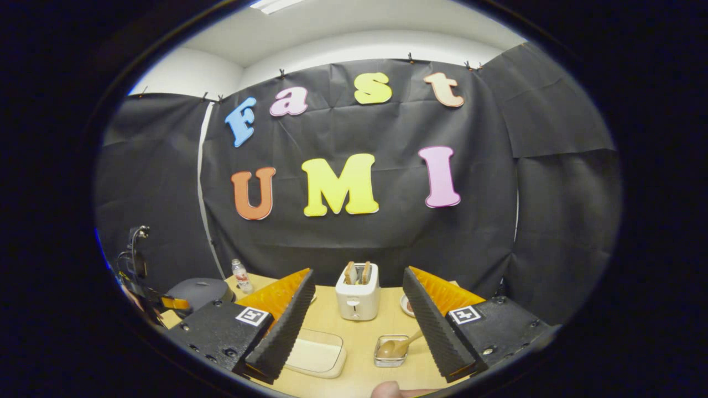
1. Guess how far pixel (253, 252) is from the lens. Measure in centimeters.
89.3 centimeters
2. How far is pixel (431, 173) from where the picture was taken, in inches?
30.2 inches
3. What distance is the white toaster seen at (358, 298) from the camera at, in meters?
0.459 meters
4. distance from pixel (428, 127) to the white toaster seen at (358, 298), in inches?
34.9 inches
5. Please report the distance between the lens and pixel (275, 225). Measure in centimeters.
88.0 centimeters
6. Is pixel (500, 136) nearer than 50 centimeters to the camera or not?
no
